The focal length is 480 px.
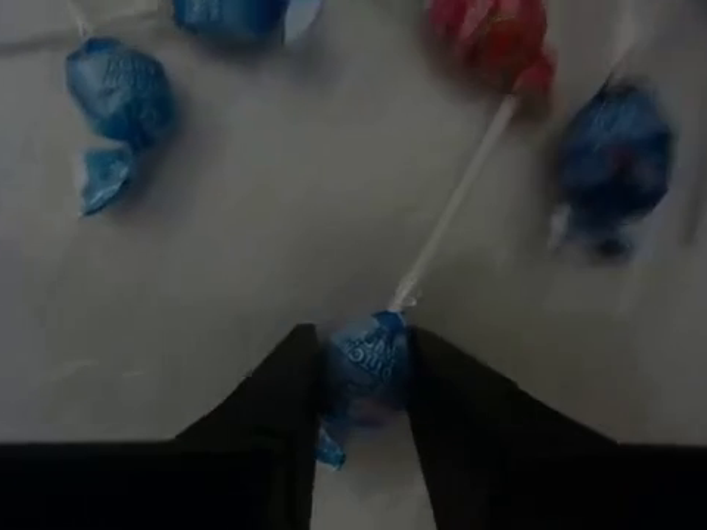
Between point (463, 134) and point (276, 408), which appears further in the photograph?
point (463, 134)

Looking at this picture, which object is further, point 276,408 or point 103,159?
point 103,159

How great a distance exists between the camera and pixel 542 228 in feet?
0.364

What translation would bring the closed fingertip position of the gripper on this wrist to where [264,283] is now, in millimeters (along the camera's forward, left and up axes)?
(3, 25, 16)

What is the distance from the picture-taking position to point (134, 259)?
114 millimetres

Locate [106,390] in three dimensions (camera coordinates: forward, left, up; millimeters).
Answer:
(114, 61, -31)

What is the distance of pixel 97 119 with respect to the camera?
10.1 cm

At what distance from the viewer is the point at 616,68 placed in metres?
0.111

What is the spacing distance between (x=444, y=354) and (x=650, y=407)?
0.181 feet

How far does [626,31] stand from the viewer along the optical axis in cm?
11.1

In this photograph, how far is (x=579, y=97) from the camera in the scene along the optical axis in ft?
0.364

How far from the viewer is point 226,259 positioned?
0.113 m

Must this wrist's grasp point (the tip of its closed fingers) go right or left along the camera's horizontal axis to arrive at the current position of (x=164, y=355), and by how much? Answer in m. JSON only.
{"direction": "left", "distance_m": 0.050}

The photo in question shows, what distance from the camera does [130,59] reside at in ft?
0.335

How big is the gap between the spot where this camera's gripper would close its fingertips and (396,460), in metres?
0.026

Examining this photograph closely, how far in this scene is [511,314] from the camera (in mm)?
111

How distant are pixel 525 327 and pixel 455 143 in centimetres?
4.5

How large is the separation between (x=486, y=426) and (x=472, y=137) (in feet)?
0.228

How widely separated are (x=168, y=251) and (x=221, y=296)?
0.057 ft

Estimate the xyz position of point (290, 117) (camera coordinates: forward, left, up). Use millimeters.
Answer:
(113, 15, 35)

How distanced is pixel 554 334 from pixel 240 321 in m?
0.073

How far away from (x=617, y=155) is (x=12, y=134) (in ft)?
0.459

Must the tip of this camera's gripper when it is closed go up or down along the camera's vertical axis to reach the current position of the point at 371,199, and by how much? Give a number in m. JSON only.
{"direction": "up", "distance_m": 0.036}

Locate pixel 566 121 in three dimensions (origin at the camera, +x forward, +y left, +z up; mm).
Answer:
(111, -48, 33)

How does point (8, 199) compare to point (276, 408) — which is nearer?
point (276, 408)
